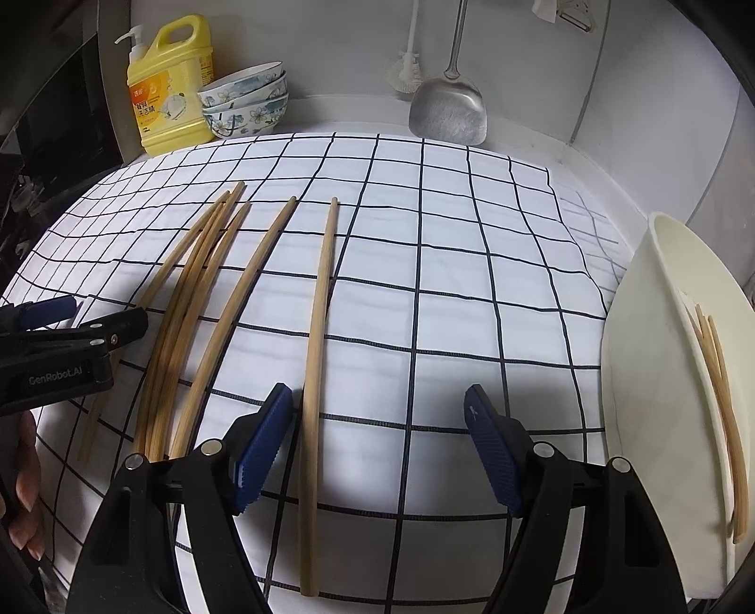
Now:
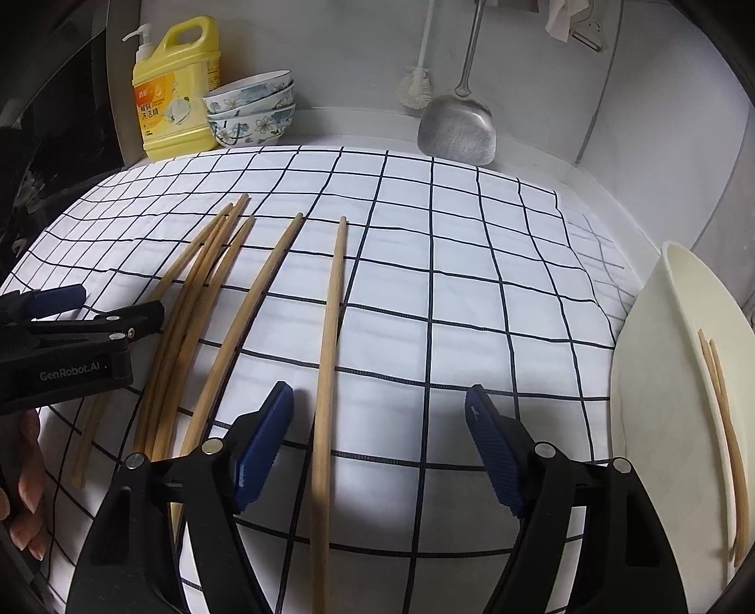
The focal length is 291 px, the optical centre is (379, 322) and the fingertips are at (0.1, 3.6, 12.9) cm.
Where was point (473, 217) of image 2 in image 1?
[463, 195]
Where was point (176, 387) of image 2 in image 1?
[177, 361]
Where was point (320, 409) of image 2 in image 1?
[309, 375]
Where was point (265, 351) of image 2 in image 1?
[259, 323]
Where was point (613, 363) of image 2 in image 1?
[604, 333]
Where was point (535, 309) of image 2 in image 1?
[523, 280]
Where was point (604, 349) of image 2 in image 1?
[595, 319]
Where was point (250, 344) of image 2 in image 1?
[245, 318]
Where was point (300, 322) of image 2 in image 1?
[292, 295]
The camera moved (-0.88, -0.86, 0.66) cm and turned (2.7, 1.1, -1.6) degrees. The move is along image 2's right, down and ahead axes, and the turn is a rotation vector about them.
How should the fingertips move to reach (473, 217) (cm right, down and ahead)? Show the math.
Match in image 1: (463, 195)
Lens distortion: large, but it mostly cancels out here
With the camera's turn undone = (463, 195) rotated by (-2.7, -1.1, 1.6) degrees = (459, 214)
Parallax in x = 459 − 473 = -14 px
Pixels from centre = 459 − 379 = 80 px
Depth = (focal length × move right − pixels from centre × move ahead) / parallax = (291 × (-0.88) − 80 × 0.66) / (-14) = (-256.08 − 52.8) / (-14) = -308.88 / (-14) = 22.1 cm
Right of the camera ≈ 7.9 cm
Down from the camera ≈ -8.7 cm
From the fingertips = (right, down, depth) − fingertips = (7.9, -8.7, 22.1) − (0.1, 3.6, 12.9) = (7.8, -12.3, 9.2) cm
Between the fingers? no
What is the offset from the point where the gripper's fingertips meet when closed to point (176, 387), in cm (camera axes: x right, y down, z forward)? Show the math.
Match in image 1: (177, 361)
Lens distortion: too large to triangulate
Depth by eye ≈ 11.3 cm
Right of the camera ≈ -9.8 cm
Down from the camera ≈ 3.1 cm
From the fingertips = (right, down, depth) − fingertips = (-9.8, 3.1, 11.3) − (0.1, 3.6, 12.9) = (-9.9, -0.5, -1.6) cm
Between the fingers? no
